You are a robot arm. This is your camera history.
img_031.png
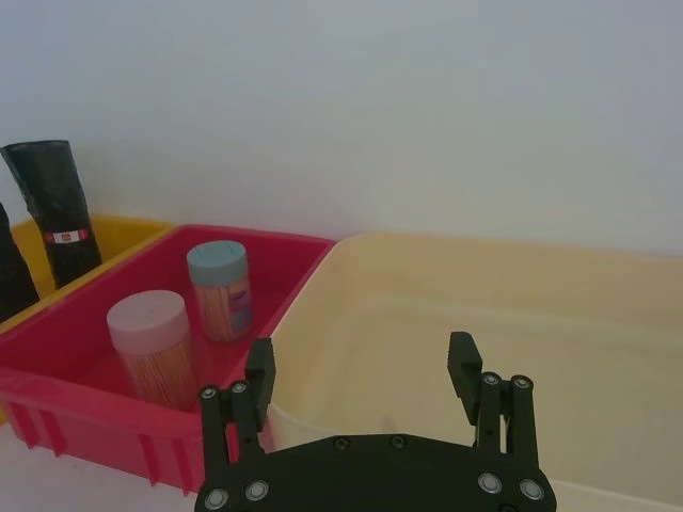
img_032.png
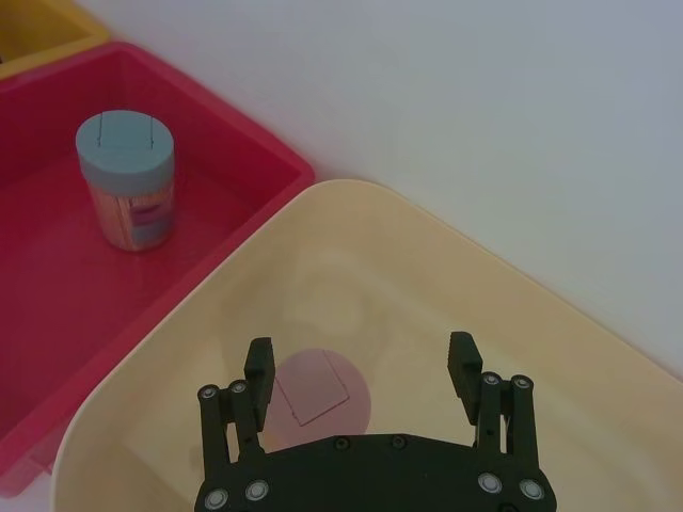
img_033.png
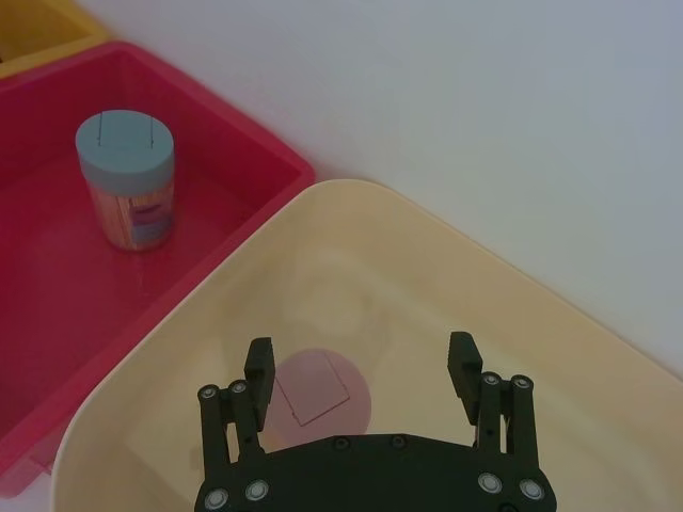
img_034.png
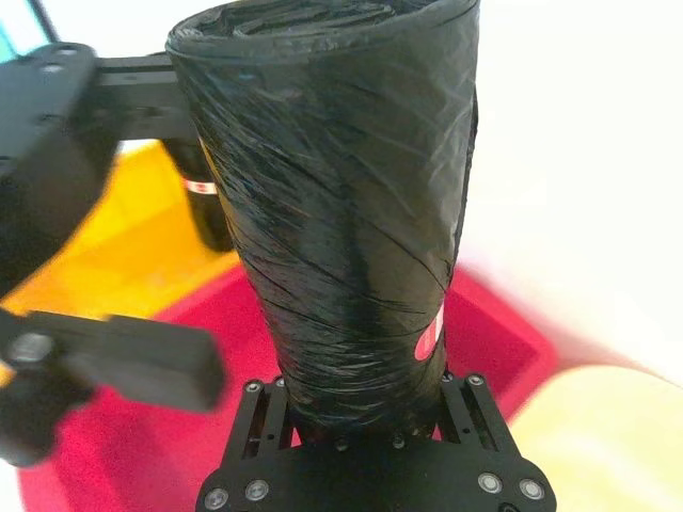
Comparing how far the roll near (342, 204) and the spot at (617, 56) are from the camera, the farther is the spot at (617, 56).
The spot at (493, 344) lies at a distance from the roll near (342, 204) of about 20.7 cm.
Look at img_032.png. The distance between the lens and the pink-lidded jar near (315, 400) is 26.3 cm.
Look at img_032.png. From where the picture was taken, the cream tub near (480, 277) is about 28.0 cm away.
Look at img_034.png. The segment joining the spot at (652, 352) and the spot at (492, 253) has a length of 9.0 cm.
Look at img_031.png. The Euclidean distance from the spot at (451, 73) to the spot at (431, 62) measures 1.8 cm.
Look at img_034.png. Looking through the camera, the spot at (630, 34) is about 14.3 cm away.
